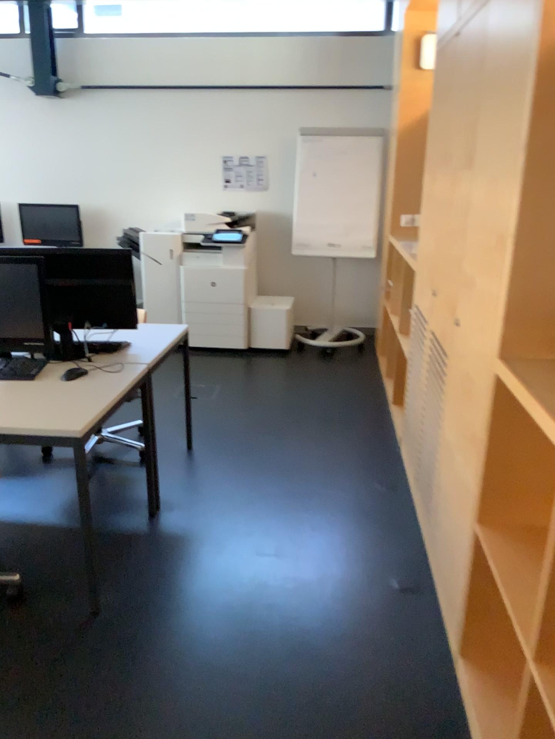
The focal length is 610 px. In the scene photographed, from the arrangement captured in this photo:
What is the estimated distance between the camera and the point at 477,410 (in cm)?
195

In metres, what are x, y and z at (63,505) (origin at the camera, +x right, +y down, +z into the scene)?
(-0.99, 0.67, 2.86)

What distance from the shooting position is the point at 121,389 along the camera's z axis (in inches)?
92.7

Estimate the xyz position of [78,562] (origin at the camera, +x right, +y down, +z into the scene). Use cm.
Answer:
(-80, 81, 246)

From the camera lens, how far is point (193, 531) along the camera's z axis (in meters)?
2.71

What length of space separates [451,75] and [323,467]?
198cm

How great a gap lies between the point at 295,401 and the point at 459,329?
221cm

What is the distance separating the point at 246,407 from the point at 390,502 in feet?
4.79

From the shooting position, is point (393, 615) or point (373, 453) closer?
point (393, 615)

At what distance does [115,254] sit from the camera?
2.75 m

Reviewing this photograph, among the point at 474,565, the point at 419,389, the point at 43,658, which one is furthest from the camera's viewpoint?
the point at 419,389

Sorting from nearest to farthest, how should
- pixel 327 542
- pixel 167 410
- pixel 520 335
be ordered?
pixel 520 335
pixel 327 542
pixel 167 410

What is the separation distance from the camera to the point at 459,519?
2.01 m

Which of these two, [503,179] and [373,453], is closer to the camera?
[503,179]

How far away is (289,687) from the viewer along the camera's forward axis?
6.26 ft

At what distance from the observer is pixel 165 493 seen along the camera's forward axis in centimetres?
301

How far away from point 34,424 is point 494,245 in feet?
5.08

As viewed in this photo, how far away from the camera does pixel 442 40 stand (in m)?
2.71

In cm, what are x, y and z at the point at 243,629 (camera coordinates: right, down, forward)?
(-12, 94, 214)

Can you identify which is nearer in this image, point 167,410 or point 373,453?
point 373,453

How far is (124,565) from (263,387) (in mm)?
2270

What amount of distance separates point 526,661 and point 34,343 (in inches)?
83.2

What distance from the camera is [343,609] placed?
7.35 ft
